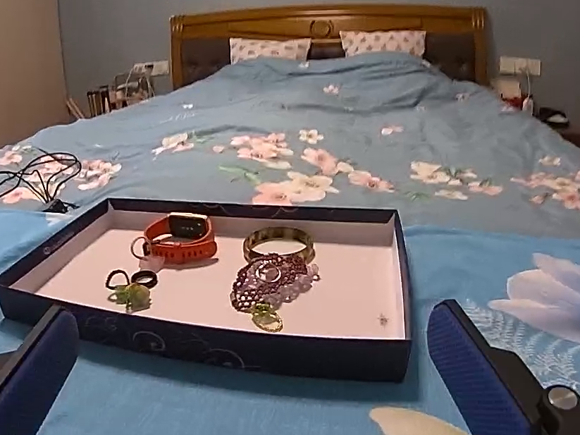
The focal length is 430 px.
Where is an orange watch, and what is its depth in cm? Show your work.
Position in the image: (183, 228)
Edges: (145, 245), (213, 231)
Span in pixels = √((213 − 145)² + (245 − 231)²) = 69 px
Actual span ≈ 6.4 cm
Depth = focal length × actual span / span in pixels = 430 × 6.4 / 69 = 39.9 cm
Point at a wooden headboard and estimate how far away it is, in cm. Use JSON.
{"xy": [457, 30], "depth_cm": 197.8}
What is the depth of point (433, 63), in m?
2.011
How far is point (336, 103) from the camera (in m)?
1.525
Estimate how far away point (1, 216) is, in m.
0.496
